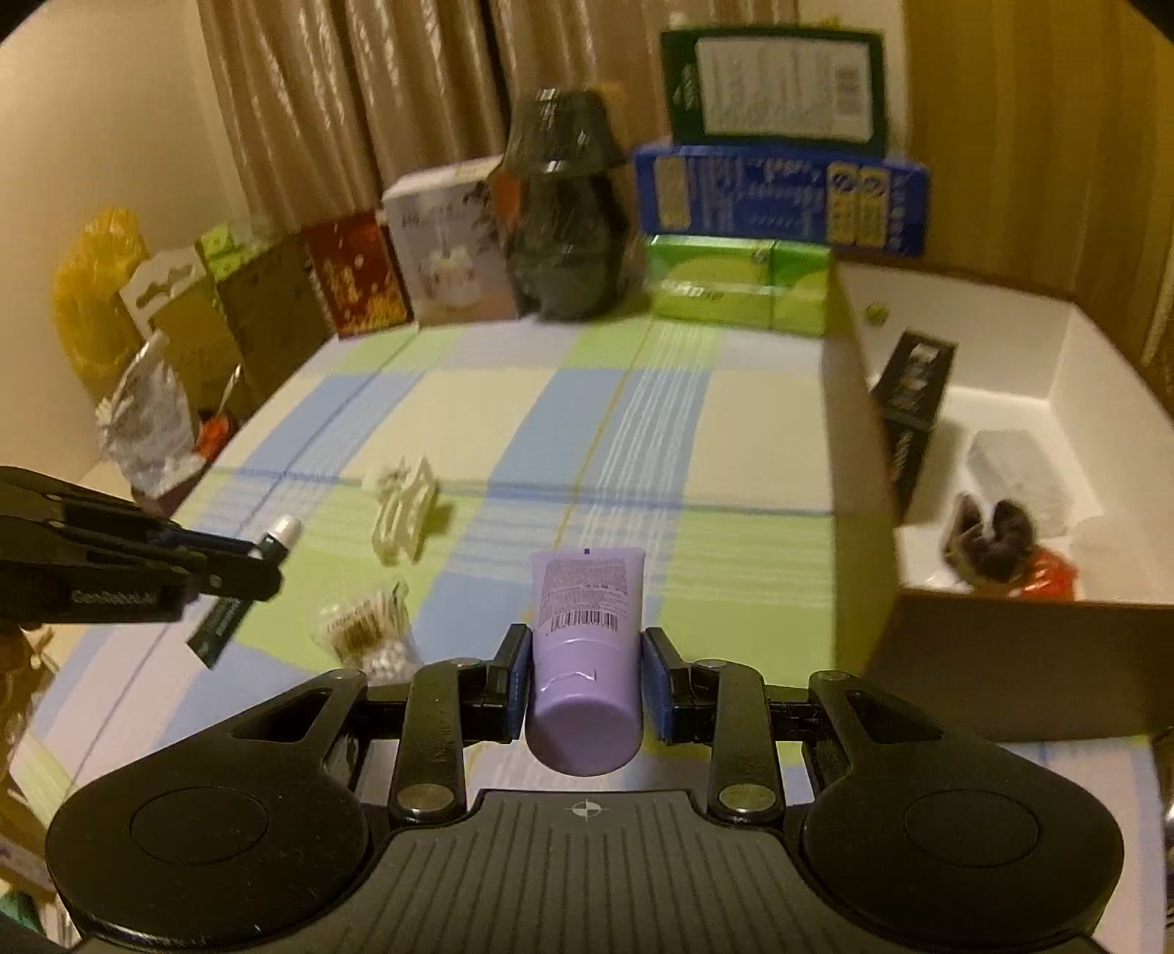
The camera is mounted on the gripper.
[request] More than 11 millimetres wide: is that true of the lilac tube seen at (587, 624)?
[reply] yes
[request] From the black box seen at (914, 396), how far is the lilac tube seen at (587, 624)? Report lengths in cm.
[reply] The distance is about 26.5 centimetres.
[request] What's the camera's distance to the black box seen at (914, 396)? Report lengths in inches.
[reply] It's about 11.1 inches away.
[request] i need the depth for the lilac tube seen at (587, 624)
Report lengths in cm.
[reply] Its depth is about 12.9 centimetres.
